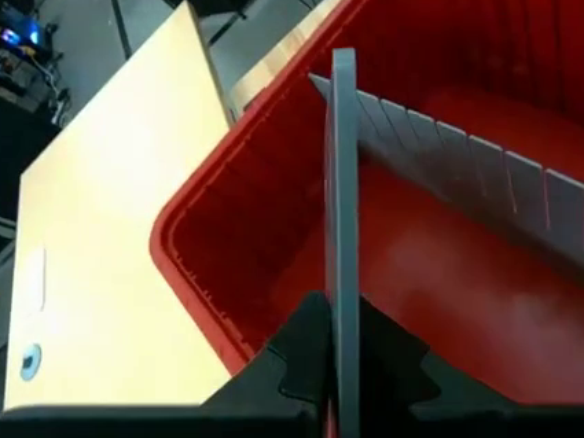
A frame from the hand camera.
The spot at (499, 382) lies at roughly 42.7 centimeters from the camera.
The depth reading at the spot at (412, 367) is 6.7 centimeters.
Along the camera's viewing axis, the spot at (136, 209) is 88.5 centimeters out.
